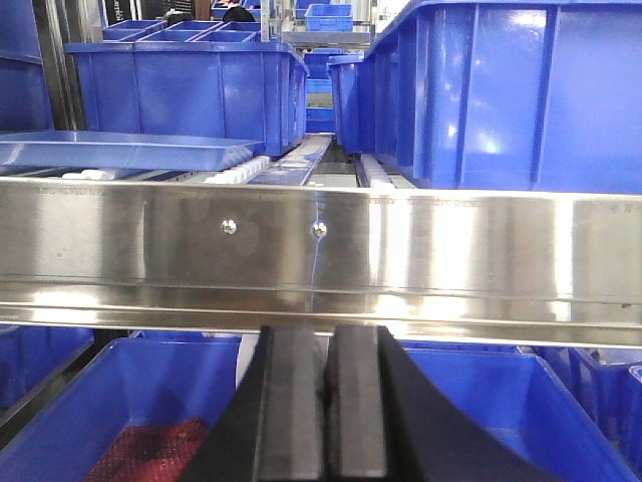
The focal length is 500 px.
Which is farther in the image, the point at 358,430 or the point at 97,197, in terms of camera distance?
the point at 97,197

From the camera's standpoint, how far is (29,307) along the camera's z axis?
1.117 feet

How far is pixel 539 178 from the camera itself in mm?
414

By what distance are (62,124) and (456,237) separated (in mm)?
740

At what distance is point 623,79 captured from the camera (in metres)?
0.39

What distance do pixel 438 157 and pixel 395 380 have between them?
1.119ft

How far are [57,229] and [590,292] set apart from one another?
13.63 inches

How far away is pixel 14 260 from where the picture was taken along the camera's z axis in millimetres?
330

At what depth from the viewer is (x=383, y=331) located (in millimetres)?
108

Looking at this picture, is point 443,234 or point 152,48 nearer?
point 443,234

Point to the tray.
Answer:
[121,151]

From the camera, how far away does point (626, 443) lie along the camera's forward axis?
0.74 metres

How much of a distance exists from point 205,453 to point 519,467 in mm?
43

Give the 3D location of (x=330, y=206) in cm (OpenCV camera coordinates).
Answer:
(0.6, -1.2, 31.3)

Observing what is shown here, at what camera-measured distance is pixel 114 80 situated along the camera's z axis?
2.547 feet

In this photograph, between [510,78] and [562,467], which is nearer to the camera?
[510,78]

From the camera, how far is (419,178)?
0.44 meters

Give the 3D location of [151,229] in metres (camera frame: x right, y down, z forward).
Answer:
(-0.109, 0.003, 0.323)
